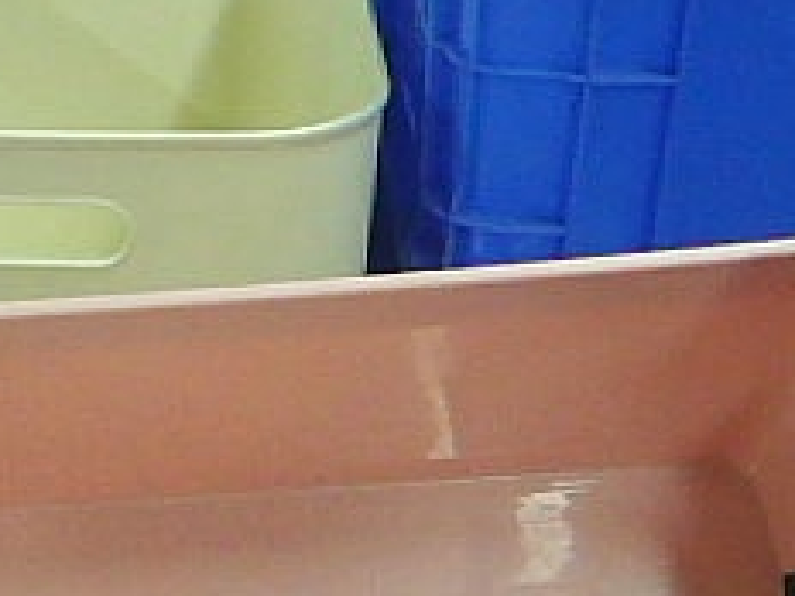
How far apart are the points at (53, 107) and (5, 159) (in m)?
0.374
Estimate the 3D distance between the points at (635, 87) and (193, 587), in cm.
22.4
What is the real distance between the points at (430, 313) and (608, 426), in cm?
8.2
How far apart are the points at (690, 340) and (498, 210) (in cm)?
15.0
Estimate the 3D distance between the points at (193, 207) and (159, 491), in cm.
11.3
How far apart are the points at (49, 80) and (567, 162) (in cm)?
40.1
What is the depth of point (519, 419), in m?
0.451
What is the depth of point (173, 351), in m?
0.414
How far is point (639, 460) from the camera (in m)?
0.473
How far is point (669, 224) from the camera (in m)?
0.569
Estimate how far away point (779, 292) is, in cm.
41.4
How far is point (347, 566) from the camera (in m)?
0.464
